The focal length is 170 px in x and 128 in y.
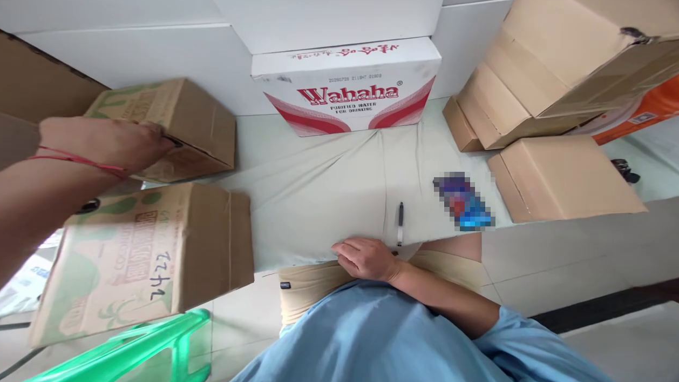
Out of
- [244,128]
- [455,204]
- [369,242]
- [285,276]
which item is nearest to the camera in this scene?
[369,242]

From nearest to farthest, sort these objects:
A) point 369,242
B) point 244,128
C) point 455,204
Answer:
point 369,242, point 455,204, point 244,128

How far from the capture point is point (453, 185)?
354 mm

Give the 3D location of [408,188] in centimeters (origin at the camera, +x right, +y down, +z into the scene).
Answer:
(16.1, -0.7, 37.5)

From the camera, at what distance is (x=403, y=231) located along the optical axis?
34.2 centimetres

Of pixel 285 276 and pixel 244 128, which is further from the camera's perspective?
pixel 244 128

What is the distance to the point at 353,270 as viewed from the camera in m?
0.305

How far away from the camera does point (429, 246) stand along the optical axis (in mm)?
443

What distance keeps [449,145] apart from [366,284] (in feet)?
1.585

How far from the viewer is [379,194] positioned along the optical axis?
38.6 centimetres

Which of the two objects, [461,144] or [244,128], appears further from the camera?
[244,128]

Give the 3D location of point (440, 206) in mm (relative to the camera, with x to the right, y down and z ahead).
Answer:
(240, 50, 366)

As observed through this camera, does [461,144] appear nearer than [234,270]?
No

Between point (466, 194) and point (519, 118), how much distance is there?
206mm

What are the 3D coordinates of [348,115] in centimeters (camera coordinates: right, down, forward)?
(2.4, -23.6, 40.9)

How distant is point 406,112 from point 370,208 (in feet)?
1.077

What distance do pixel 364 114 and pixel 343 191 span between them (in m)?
0.249

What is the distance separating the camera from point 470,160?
368 millimetres

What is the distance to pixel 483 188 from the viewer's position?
0.324 m

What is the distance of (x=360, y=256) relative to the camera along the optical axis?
0.938 ft

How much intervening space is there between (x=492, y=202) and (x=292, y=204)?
45.1 cm

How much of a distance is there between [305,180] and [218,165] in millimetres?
176

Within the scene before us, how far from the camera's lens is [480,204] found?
32.8 cm
